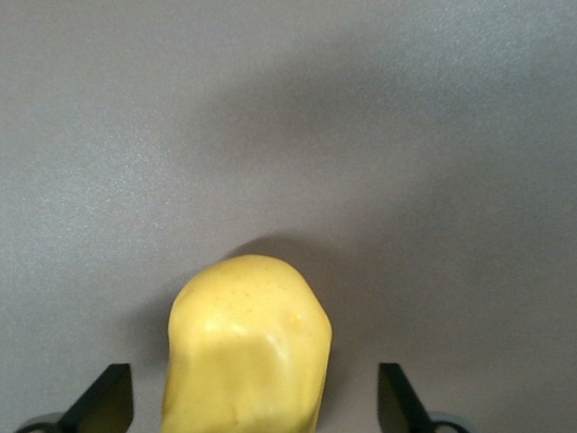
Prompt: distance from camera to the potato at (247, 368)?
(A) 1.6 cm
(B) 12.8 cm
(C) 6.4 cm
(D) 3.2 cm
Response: B

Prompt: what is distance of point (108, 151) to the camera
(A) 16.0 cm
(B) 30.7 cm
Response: A

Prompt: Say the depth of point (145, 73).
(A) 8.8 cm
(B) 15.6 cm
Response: B

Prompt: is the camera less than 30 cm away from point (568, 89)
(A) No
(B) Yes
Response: B

